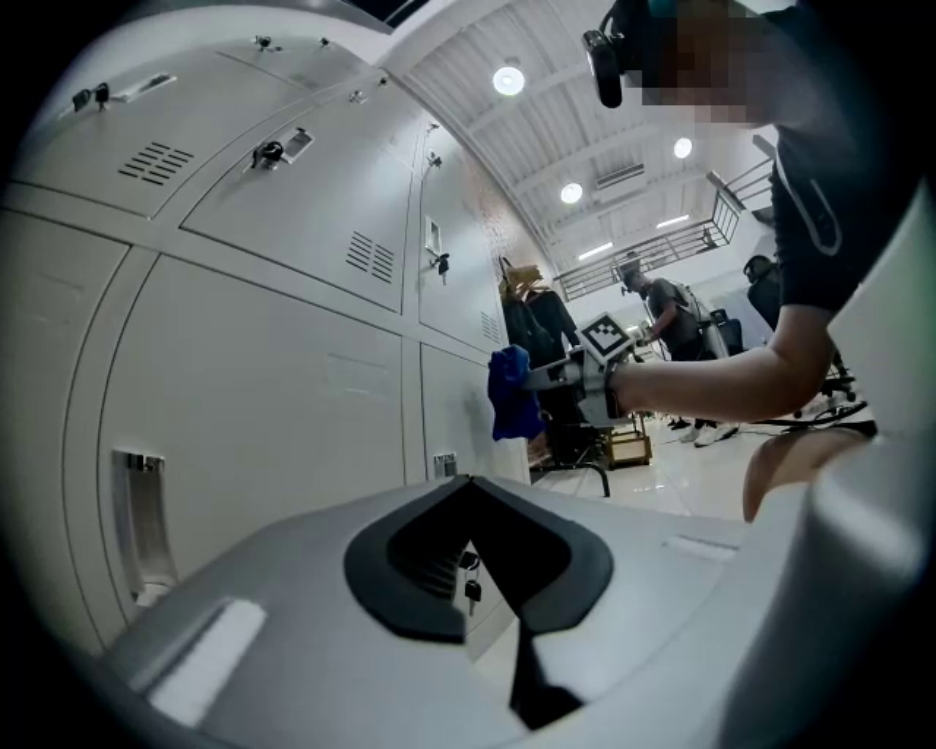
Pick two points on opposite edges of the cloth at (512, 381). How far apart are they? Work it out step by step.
Actual size ≈ 14.1 cm
Endpoints: (508, 347), (519, 436)
Size in the image = √((519 − 508)² + (436 − 347)²) = 90 px
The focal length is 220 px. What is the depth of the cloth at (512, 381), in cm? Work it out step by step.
Distance = focal length × actual size / size in the image = 220 × 14.1 / 90 = 34.5 cm
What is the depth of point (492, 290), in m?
0.564
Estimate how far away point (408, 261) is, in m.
0.319
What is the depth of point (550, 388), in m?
0.325
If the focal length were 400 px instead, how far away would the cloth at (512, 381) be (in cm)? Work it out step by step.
Distance = focal length × actual size / size in the image = 400 × 14.1 / 90 = 62.7 cm
